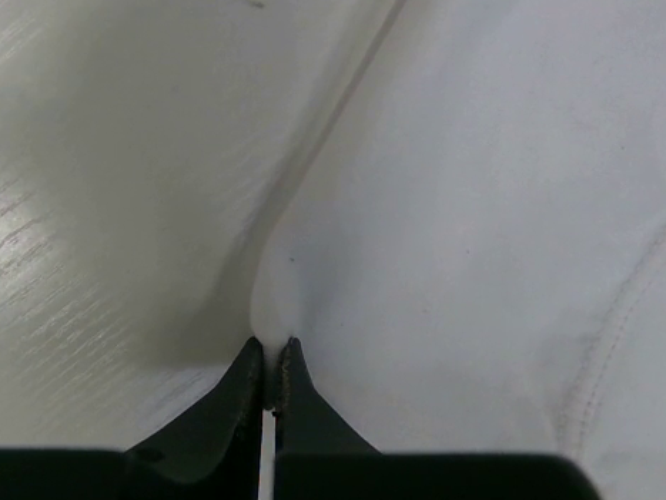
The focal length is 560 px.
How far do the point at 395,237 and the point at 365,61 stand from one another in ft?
0.15

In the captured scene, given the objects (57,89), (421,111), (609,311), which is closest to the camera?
(57,89)

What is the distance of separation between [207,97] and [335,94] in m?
0.03

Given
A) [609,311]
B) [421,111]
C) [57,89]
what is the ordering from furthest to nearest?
[609,311], [421,111], [57,89]

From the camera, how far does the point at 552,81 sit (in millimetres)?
150

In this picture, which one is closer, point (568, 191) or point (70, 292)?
point (70, 292)

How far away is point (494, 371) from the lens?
17.5 cm

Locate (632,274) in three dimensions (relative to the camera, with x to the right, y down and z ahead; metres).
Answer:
(0.092, 0.008, 0.178)

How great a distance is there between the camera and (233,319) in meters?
0.14

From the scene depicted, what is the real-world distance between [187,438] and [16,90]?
0.08 metres

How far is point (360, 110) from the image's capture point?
5.43 inches

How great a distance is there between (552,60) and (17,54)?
0.13 metres

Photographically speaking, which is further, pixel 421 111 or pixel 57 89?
pixel 421 111

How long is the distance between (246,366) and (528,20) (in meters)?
0.11

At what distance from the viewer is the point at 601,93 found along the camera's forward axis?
0.15 metres

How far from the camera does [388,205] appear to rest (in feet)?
0.48

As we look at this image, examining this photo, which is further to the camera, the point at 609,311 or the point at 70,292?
the point at 609,311

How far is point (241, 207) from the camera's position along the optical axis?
0.448ft

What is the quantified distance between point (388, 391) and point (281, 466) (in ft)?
0.45

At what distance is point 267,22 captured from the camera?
0.13m

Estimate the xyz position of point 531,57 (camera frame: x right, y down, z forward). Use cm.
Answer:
(5.0, -4.8, 14.7)

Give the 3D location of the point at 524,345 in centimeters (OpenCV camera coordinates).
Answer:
(5.9, 3.0, 17.5)

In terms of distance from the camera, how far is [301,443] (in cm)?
7.9
